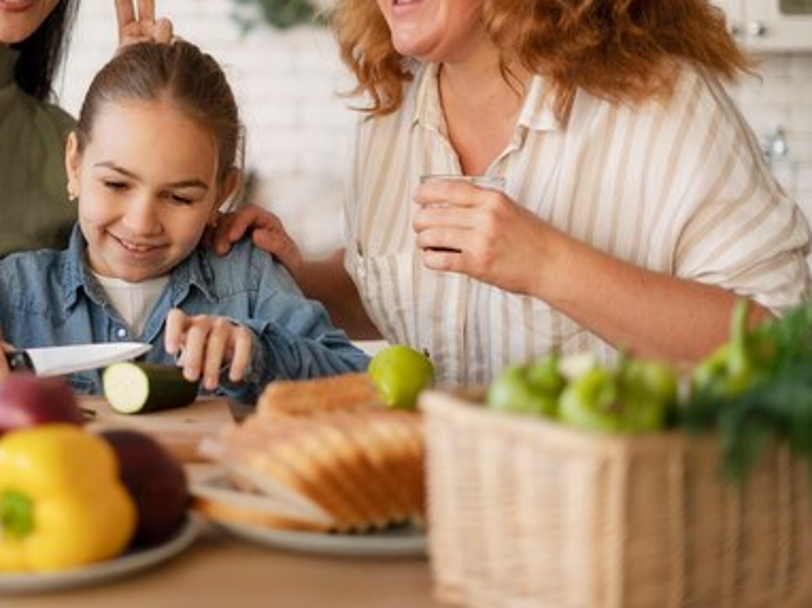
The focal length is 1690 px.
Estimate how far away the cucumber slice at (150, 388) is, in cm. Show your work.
Opposite edges: (102, 391), (198, 385)
Physical span across the view ≈ 11.4 cm
Span in the image = √((198 - 102)² + (391 - 385)²) = 96 px
Distance = focal length · physical span / span in the image = 1690 · 11.4 / 96 = 200.7 cm
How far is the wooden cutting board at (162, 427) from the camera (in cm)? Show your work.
Opposite edges: (89, 424), (235, 423)
Physical span across the view ≈ 17.1 cm
Span in the image = √((235 - 89)² + (424 - 423)²) = 146 px
Distance = focal length · physical span / span in the image = 1690 · 17.1 / 146 = 197.9 cm
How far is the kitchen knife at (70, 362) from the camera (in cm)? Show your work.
Opposite edges: (7, 359), (149, 350)
Physical span across the view ≈ 17.0 cm
Span in the image = √((149 - 7)² + (359 - 350)²) = 142 px
Distance = focal length · physical span / span in the image = 1690 · 17.0 / 142 = 202.3 cm
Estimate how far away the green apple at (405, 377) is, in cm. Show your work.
Opposite edges: (367, 374), (434, 374)
Physical span across the view ≈ 7.0 cm
Span in the image = 434 - 367 = 67 px
Distance = focal length · physical span / span in the image = 1690 · 7.0 / 67 = 176.6 cm
